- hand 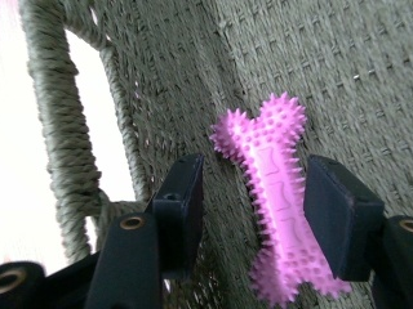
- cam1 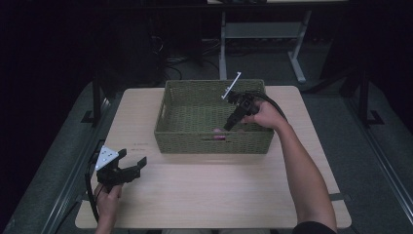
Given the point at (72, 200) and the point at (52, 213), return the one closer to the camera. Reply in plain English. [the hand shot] The point at (72, 200) is nearer.
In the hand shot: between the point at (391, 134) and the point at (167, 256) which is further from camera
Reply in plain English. The point at (391, 134) is deeper.
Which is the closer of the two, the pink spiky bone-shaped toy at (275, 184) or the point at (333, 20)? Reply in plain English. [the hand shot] That would be the pink spiky bone-shaped toy at (275, 184).
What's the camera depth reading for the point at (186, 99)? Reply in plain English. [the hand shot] Its depth is about 20.6 cm.
